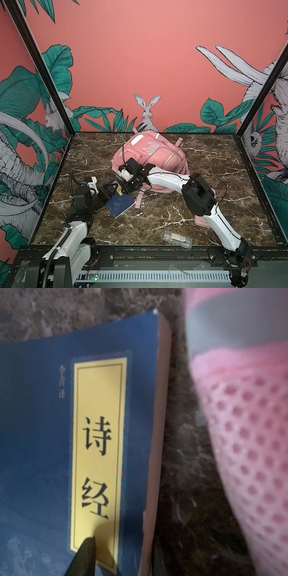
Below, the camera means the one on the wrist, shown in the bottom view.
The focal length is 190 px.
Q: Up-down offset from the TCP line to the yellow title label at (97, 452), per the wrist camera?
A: I'd say 4.1 cm up.
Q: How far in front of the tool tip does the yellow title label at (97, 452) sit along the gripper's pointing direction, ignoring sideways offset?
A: Looks like 1.6 cm.
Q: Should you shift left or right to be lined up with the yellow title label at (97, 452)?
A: Looks like left.
